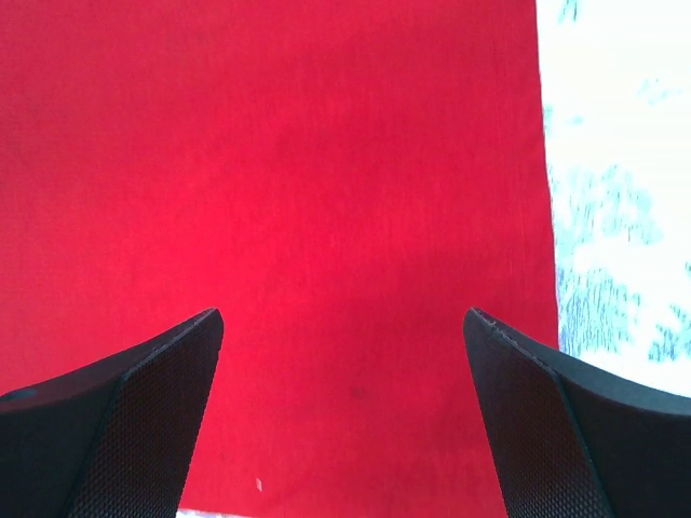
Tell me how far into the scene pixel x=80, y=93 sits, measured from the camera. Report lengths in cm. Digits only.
29.3
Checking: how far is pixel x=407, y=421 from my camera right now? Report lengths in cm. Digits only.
24.6
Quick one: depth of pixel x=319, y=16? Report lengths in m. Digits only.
0.239
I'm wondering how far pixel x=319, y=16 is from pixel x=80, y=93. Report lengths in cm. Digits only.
18.0
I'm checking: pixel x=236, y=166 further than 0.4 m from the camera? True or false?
False.
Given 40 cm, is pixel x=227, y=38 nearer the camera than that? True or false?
True.
